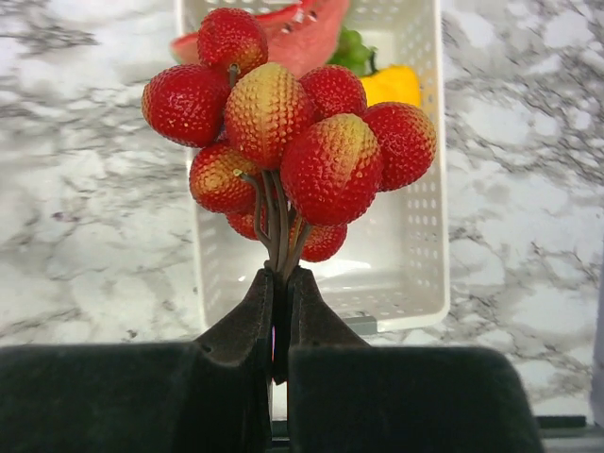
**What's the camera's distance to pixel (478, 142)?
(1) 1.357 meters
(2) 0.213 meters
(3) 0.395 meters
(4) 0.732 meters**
(3)

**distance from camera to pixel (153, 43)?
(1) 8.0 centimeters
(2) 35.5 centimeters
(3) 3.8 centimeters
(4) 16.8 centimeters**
(2)

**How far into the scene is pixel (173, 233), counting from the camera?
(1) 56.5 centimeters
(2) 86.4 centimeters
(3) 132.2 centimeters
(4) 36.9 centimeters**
(4)

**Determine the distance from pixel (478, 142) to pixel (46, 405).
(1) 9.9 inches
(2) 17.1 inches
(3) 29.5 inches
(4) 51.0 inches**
(2)

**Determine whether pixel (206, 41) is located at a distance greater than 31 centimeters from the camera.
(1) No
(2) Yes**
(1)

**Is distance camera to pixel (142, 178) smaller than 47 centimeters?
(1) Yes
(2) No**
(1)

